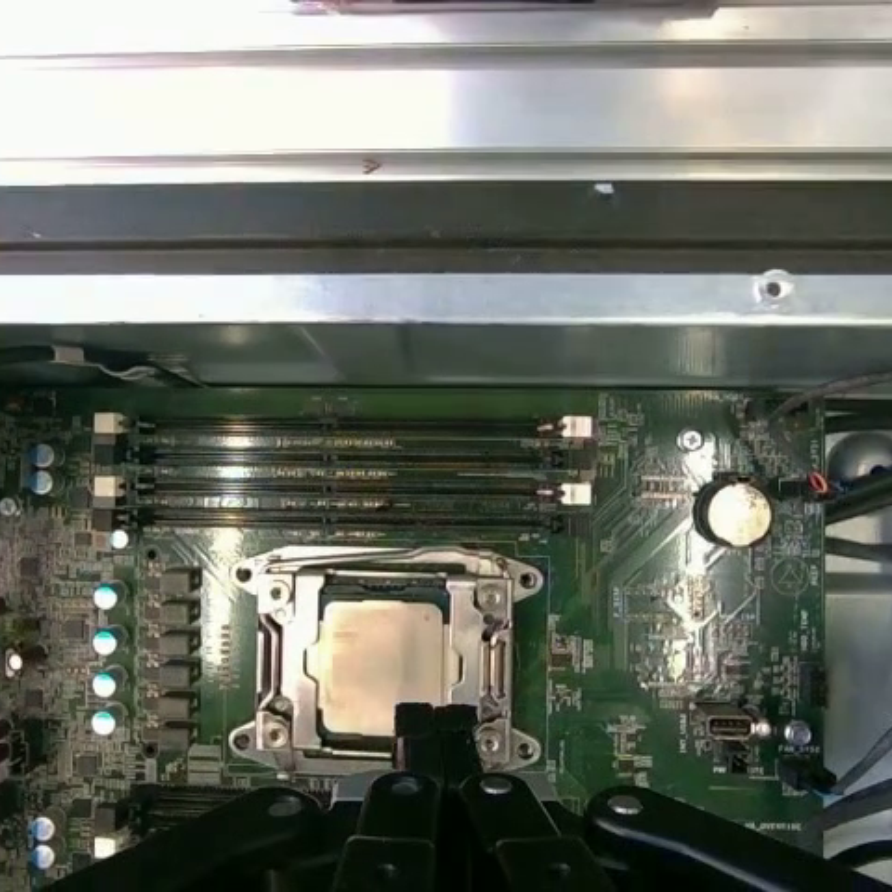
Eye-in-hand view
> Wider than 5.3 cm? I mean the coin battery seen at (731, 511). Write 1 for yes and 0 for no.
0
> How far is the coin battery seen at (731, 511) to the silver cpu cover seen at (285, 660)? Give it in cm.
Straight line: 15.1 cm.
